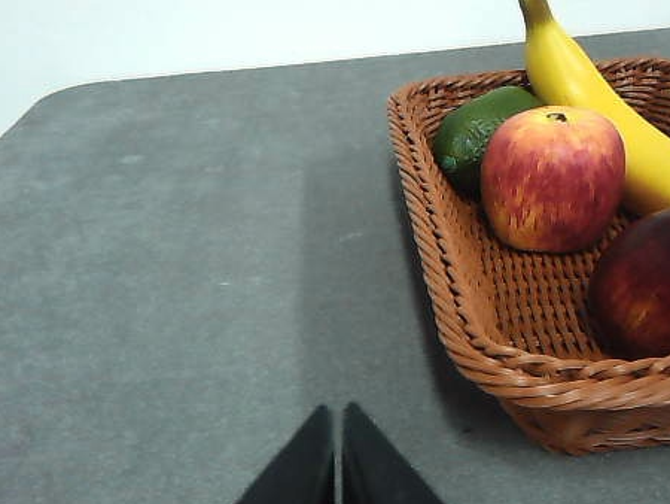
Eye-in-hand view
depth from camera for the green fruit @ (477, 131)
A) 15.0 inches
B) 9.7 inches
A
Give me the range from the camera to the red-orange apple @ (554, 178).
A) 51.8 inches
B) 12.4 inches
C) 25.4 inches
B
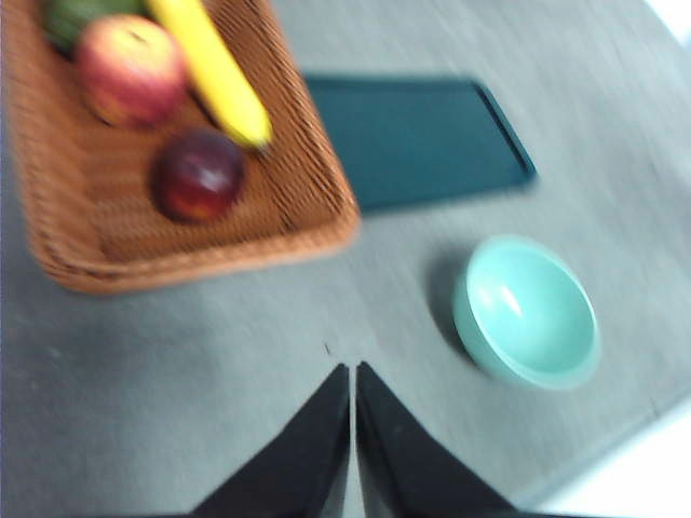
depth from camera for the plum @ (197, 176)
A) 6.1 inches
B) 12.1 inches
C) 47.9 inches
D) 24.1 inches
B
Give me the range from the camera to the wicker basket @ (325, 183).
A) 14.1 inches
B) 22.2 inches
A
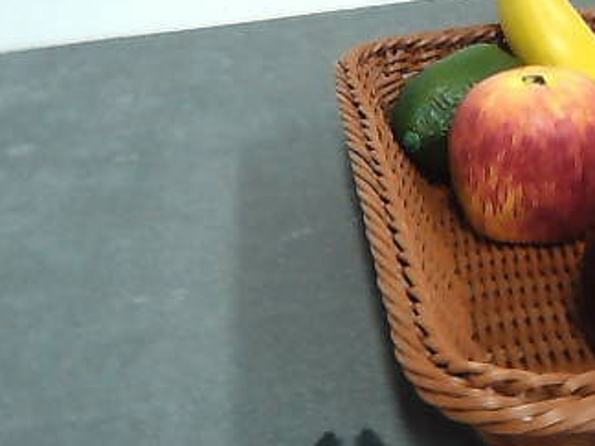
depth from camera for the green fruit @ (443, 100)
A) 15.1 inches
B) 8.2 inches
A
Give me the range from the camera to the surface at (426, 399).
A) 4.9 inches
B) 14.3 inches
C) 8.4 inches
C
